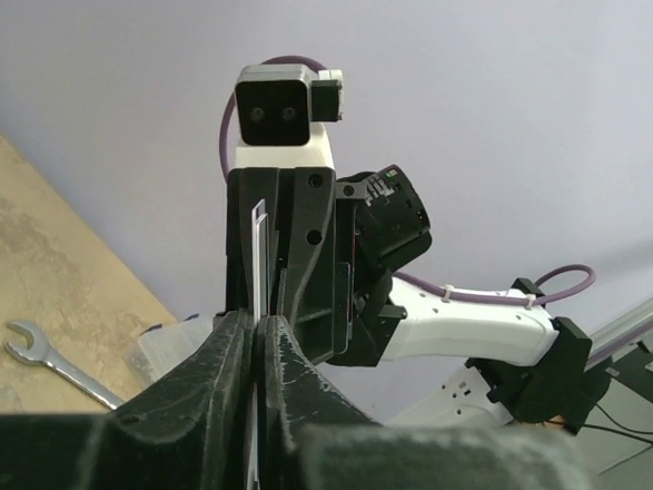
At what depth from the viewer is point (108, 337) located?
23.08 inches

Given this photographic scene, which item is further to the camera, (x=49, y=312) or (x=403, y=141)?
(x=403, y=141)

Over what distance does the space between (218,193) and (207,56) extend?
0.21 meters

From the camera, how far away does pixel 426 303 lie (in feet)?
1.40

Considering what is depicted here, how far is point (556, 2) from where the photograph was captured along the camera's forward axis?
70.9 centimetres

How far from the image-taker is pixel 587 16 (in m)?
0.72

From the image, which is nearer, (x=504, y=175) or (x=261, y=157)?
(x=261, y=157)

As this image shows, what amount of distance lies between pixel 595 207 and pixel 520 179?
137 mm

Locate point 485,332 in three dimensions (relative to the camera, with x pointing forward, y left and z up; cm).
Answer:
(45.3, -14.4, -8.0)

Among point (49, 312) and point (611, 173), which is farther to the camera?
point (611, 173)

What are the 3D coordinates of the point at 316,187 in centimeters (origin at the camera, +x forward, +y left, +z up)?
(25.4, 0.6, 3.0)

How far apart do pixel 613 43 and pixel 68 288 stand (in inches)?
32.79

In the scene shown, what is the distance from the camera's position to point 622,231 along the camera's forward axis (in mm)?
831

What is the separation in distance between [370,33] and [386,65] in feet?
0.16

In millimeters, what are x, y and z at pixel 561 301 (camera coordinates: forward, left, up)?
(857, -398, -96)

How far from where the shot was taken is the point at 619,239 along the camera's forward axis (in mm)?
835

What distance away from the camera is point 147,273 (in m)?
0.79

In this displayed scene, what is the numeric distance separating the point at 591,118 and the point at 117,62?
0.73 metres

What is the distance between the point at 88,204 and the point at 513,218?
2.277ft

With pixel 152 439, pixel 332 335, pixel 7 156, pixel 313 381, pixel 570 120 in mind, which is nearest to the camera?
pixel 152 439

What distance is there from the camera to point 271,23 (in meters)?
0.69

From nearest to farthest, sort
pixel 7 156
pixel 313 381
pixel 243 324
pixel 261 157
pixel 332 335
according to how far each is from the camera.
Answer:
1. pixel 313 381
2. pixel 243 324
3. pixel 332 335
4. pixel 261 157
5. pixel 7 156

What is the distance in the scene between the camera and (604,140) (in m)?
0.78
